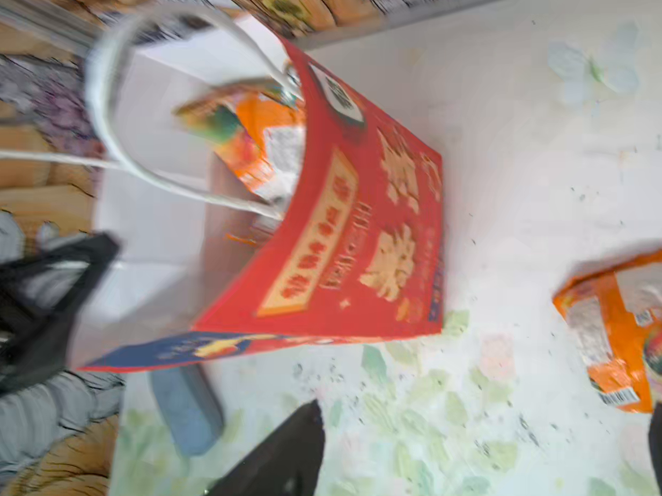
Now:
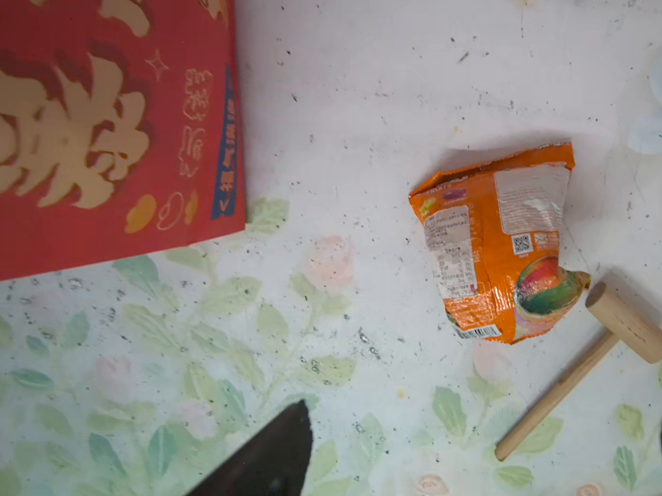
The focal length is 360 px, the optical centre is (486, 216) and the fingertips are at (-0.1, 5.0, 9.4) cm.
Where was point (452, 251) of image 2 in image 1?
[589, 328]
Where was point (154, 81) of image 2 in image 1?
[418, 235]
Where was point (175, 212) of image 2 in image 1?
[414, 312]
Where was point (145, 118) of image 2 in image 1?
[414, 254]
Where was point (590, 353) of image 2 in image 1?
out of view
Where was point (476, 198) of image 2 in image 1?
[603, 290]
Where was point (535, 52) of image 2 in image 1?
[634, 186]
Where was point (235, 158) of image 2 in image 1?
[440, 283]
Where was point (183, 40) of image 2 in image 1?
[427, 214]
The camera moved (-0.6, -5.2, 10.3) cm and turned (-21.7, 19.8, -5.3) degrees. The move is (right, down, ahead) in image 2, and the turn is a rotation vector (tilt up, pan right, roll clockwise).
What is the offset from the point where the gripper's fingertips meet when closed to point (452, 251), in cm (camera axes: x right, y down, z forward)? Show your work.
In image 1: (589, 328)
Lens distortion: small, but non-square pixels can throw off triangulation
Depth by eye ≈ 22.9 cm
Right of the camera = (x − centre x) × depth / focal length = (452 − 486) × 22.9 / 360 = -2.2 cm
Down from the camera = (y − centre y) × depth / focal length = (251 − 216) × 22.9 / 360 = 2.2 cm
From the fingertips = (right, down, depth) − fingertips = (-2.2, 2.2, 22.9) − (-0.1, 5.0, 9.4) = (-2.1, -2.8, 13.5) cm
Between the fingers? no
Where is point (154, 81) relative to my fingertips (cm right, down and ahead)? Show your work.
In image 1: (418, 235)
Lens distortion: small
Corrected for the turn = (418, 235) rotated by (21.7, -19.8, 5.3) degrees = (268, 70)
Shift in x = 268 − 154 = 114 px
Pixels from centre = 268 − 486 = -218 px
Depth = (focal length × move right − pixels from centre × move ahead) / shift = (360 × (-0.6) − (-218) × 10.3) / 114 = (-216 − (-2245.4)) / 114 = 2029.4 / 114 = 17.8 cm
Right of the camera ≈ -16.4 cm
Down from the camera ≈ -6.3 cm
From the fingertips = (right, down, depth) − fingertips = (-16.4, -6.3, 17.8) − (-0.1, 5.0, 9.4) = (-16.3, -11.3, 8.4) cm
Between the fingers? no
